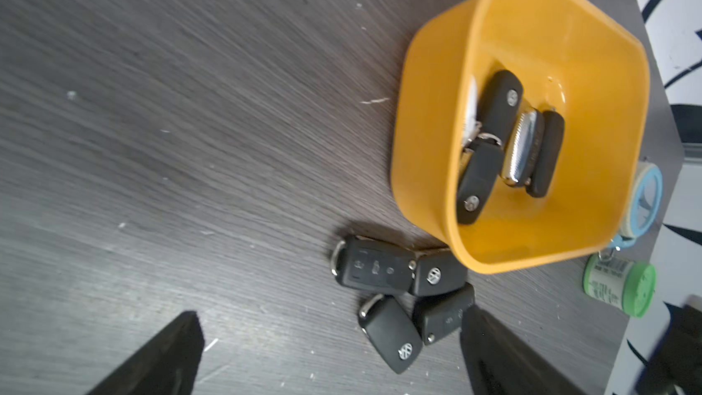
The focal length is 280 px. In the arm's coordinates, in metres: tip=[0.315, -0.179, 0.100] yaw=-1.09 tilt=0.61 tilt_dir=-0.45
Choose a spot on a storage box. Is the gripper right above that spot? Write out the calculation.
Storage box: pixel (426, 123)
Spot straight below the gripper: (259, 245)
Offset right in the picture: about 0.086 m
Offset up in the picture: about 0.067 m
Picture right, in the arm's axes = (cos(yaw), sin(yaw)) = (cos(-1.09), sin(-1.09)) = (0.462, -0.887)
Picture up, in the arm's axes = (-sin(yaw), cos(yaw)) = (0.887, 0.462)
Move = offset right * picture right + offset up * picture up = 0.086 * (0.462, -0.887) + 0.067 * (0.887, 0.462) = (0.099, -0.045) m
New position = tip + move = (0.315, -0.179) + (0.099, -0.045) = (0.414, -0.224) m
Length of the move = sqrt(0.099^2 + (-0.045)^2) = 0.109 m
Lined up (within 0.02 m)? 0.109 >= 0.02, so no
